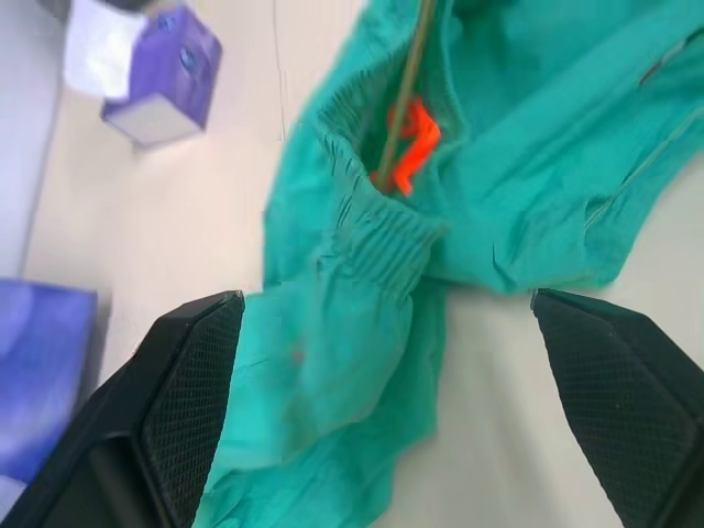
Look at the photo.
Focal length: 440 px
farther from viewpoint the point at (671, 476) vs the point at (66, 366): the point at (66, 366)
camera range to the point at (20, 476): 12 in
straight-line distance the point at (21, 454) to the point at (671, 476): 16 in
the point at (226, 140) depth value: 17 in
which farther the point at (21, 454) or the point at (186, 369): the point at (21, 454)
